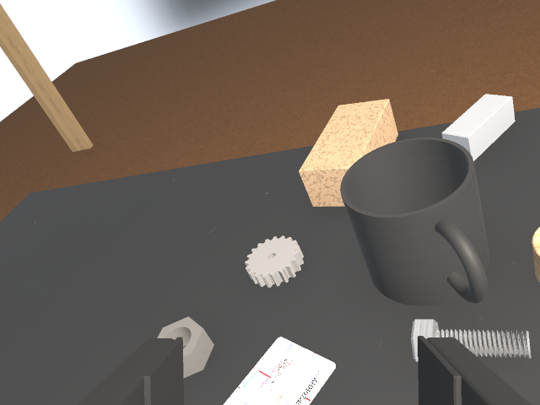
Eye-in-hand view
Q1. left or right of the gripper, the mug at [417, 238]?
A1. Right, as far as I can tell.

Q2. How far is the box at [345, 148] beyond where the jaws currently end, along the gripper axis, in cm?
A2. 32 centimeters more.

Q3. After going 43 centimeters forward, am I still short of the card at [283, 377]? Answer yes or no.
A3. No

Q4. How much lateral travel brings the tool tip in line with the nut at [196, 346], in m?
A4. 0.07 meters left, approximately.

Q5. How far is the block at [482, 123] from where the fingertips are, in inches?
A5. Something like 14 inches.

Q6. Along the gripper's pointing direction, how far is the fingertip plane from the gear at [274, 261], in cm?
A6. 27 centimeters ahead.

